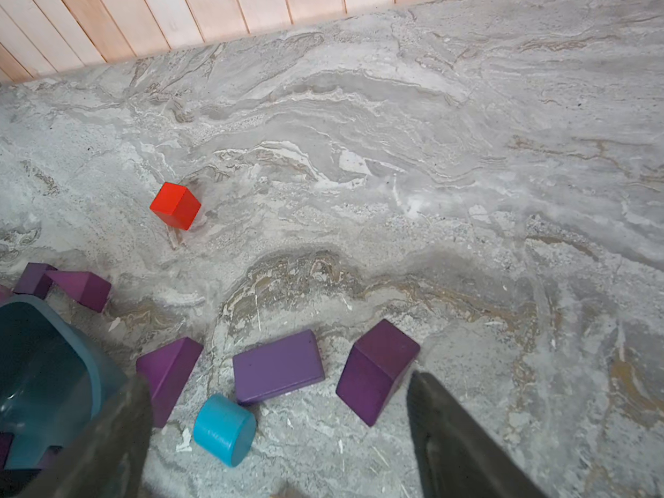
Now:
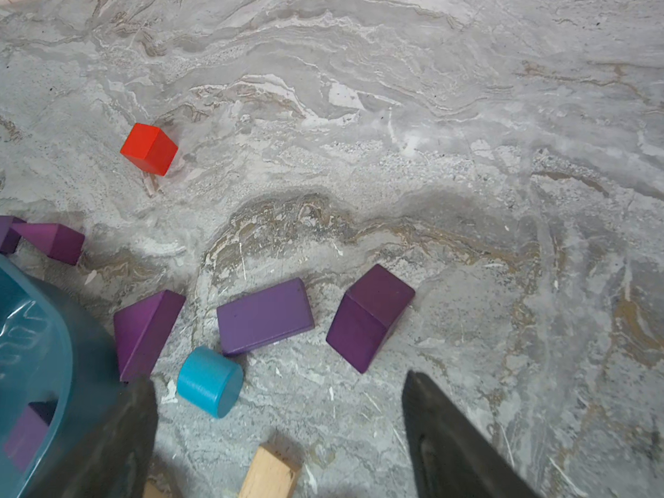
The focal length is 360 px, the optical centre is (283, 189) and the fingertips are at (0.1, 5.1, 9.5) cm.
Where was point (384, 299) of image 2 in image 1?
[390, 353]
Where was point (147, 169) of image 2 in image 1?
[172, 224]
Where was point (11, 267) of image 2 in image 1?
[48, 310]
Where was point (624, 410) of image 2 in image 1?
[625, 472]
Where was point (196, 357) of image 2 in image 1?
[211, 404]
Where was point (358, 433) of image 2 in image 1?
[367, 488]
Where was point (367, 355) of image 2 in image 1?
[375, 408]
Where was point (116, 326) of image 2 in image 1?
[137, 372]
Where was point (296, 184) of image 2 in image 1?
[309, 241]
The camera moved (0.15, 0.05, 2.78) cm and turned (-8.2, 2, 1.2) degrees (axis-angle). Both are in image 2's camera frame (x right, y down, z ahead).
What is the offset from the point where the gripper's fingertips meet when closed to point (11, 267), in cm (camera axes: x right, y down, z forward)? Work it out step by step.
Match in image 1: (48, 310)
Lens distortion: small
Without the rotation = (48, 310) rotated by (8.2, -2, -1.2) degrees = (41, 262)
Shift in x = 41 - 11 = 30 px
Pixels from centre = 41 - 283 = -242 px
Depth = (focal length × move right - pixels from centre × move ahead) / shift = (360 × 0.15 - (-242) × 2.78) / 30 = (54 - (-672.76)) / 30 = 726.76 / 30 = 24.2 cm
Right of the camera ≈ -18.3 cm
Down from the camera ≈ 4.9 cm
From the fingertips = (right, down, depth) - fingertips = (-18.3, 4.9, 24.2) - (0.1, 5.1, 9.5) = (-18.4, -0.2, 14.7) cm
Between the fingers? no
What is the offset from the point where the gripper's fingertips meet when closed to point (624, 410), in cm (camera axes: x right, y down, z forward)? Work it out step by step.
Match in image 1: (625, 472)
Lens distortion: small
Without the rotation = (625, 472) rotated by (8.2, -2, -1.2) degrees = (578, 384)
Shift in x = 578 - 624 = -46 px
Pixels from centre = 578 - 283 = 295 px
Depth = (focal length × move right - pixels from centre × move ahead) / shift = (360 × 0.15 - 295 × 2.78) / (-46) = (54 - 820.1) / (-46) = -766.1 / (-46) = 16.7 cm
Right of the camera ≈ 15.9 cm
Down from the camera ≈ 9.6 cm
From the fingertips = (right, down, depth) - fingertips = (15.9, 9.6, 16.7) - (0.1, 5.1, 9.5) = (15.8, 4.5, 7.2) cm
Between the fingers? no
